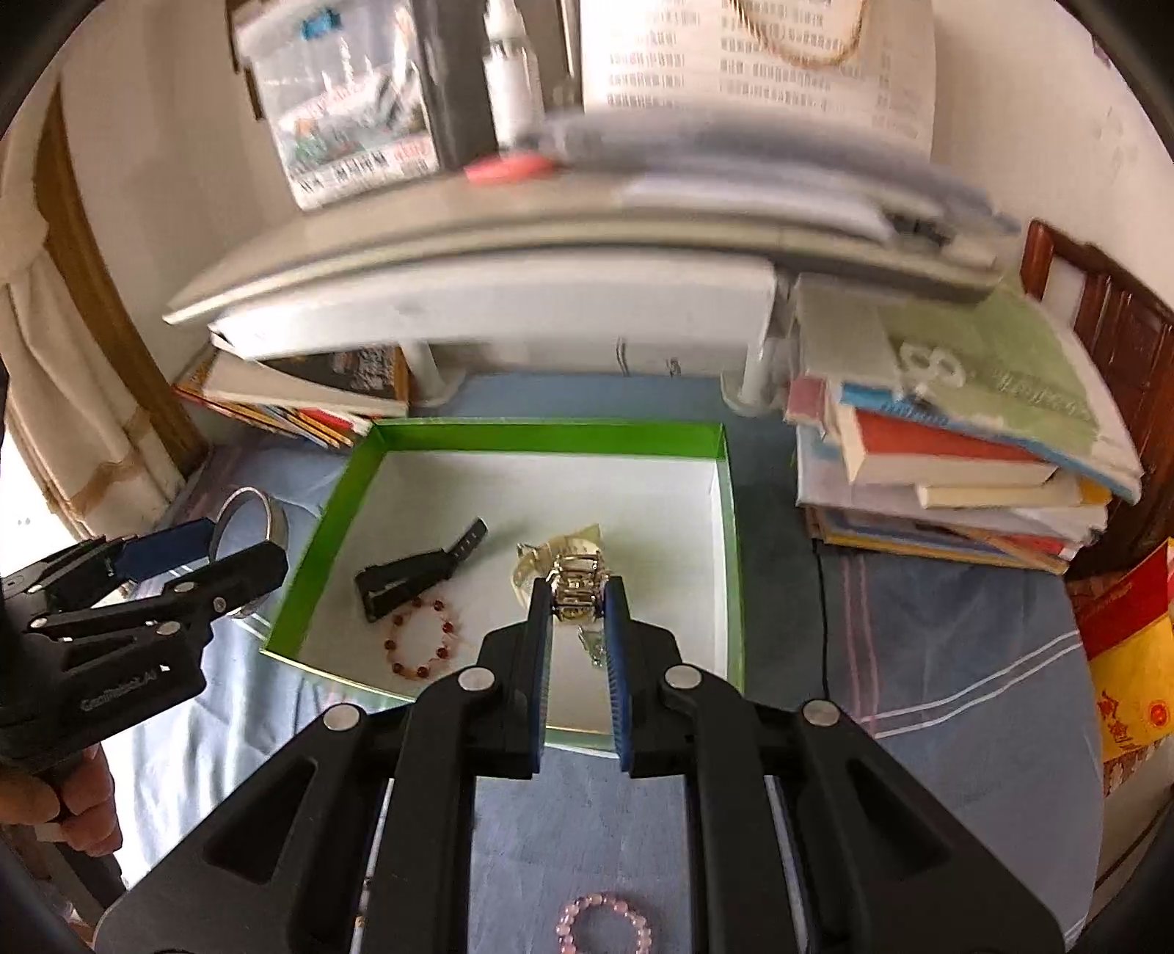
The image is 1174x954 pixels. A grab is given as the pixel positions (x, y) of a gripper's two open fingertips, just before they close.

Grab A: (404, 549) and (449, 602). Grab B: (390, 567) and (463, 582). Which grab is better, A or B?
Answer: A

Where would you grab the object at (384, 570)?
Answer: [[420, 612], [424, 544]]

